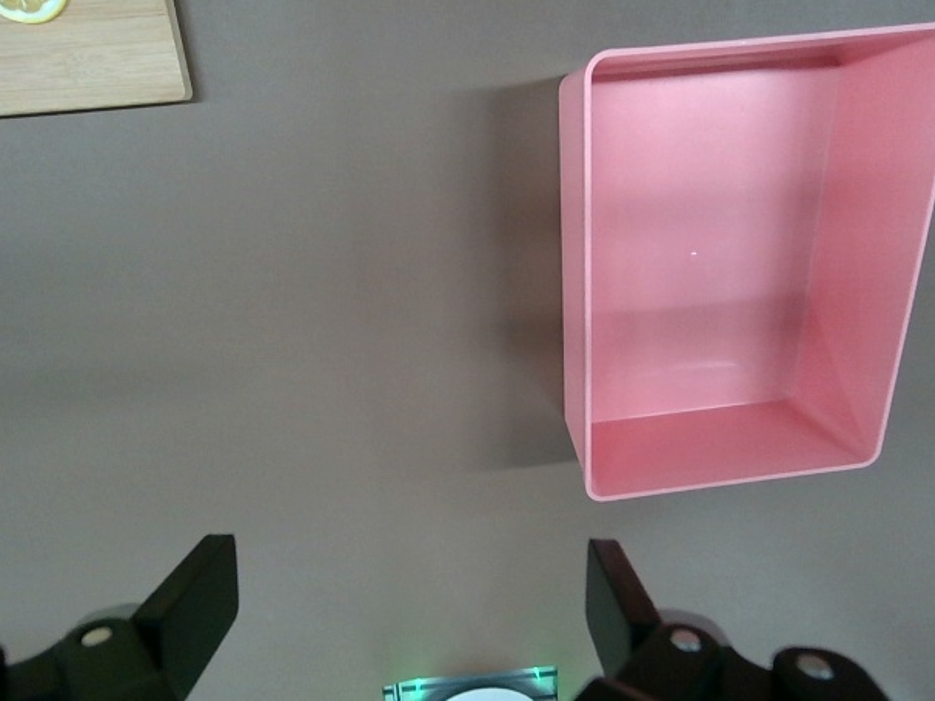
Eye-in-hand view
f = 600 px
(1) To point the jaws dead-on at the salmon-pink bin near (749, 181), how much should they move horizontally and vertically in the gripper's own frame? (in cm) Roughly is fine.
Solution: The alignment correction needed for the salmon-pink bin near (749, 181) in the tool frame is 25 cm to the right and 15 cm up.
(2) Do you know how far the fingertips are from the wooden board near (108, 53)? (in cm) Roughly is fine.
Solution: Straight-line range from the fingertips to the wooden board near (108, 53): 41 cm.
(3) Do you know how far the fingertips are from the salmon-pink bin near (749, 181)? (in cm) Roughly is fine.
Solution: Straight-line range from the fingertips to the salmon-pink bin near (749, 181): 45 cm.
